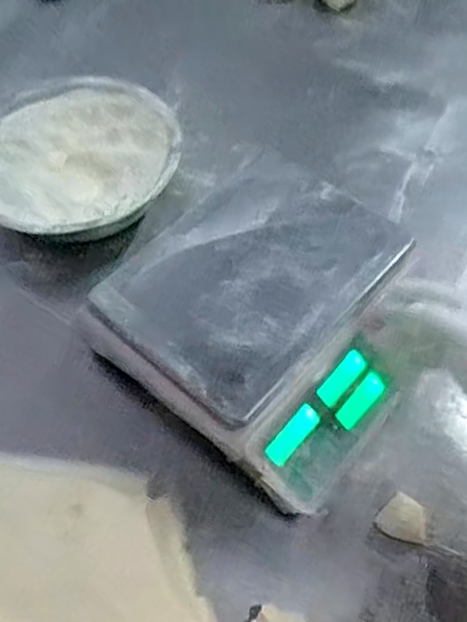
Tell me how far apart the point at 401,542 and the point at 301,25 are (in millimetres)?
952

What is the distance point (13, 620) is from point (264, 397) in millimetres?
296

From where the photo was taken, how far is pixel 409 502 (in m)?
0.621

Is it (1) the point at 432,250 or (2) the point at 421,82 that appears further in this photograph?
(2) the point at 421,82

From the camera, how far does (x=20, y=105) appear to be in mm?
912

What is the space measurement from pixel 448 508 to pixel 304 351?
0.230 meters

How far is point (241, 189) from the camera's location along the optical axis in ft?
2.403

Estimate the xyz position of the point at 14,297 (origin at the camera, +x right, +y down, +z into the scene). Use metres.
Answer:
(-0.280, -0.018, 0.798)

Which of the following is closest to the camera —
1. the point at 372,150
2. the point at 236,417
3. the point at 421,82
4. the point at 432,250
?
the point at 236,417

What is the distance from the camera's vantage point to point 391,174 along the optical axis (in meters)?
0.887

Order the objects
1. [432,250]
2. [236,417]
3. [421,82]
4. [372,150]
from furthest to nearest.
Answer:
[421,82] > [372,150] > [432,250] > [236,417]

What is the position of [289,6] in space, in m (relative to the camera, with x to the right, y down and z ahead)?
(0.108, -0.576, 1.158)

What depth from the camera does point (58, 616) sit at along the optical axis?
1.779 feet

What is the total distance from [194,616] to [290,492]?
0.484 feet

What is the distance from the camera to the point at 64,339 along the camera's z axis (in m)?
0.771

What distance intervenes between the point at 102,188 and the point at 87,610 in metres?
0.526

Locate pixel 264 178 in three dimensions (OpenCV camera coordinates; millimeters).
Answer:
(39, -161, 744)

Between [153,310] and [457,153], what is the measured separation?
551 mm

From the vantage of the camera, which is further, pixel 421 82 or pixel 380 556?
pixel 421 82

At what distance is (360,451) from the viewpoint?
640mm

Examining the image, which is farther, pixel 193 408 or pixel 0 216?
pixel 0 216

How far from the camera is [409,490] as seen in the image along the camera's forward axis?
2.094ft

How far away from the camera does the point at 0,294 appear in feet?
2.625
